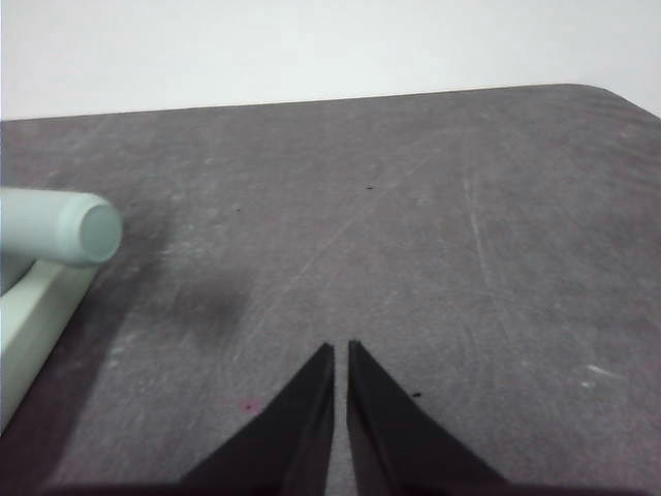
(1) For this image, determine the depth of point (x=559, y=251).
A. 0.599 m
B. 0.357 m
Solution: B. 0.357 m
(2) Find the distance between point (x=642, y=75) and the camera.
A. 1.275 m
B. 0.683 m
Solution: B. 0.683 m
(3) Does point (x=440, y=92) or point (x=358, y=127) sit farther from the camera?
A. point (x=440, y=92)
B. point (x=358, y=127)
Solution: A. point (x=440, y=92)
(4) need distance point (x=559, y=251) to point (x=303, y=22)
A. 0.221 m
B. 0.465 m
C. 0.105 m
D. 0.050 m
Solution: B. 0.465 m
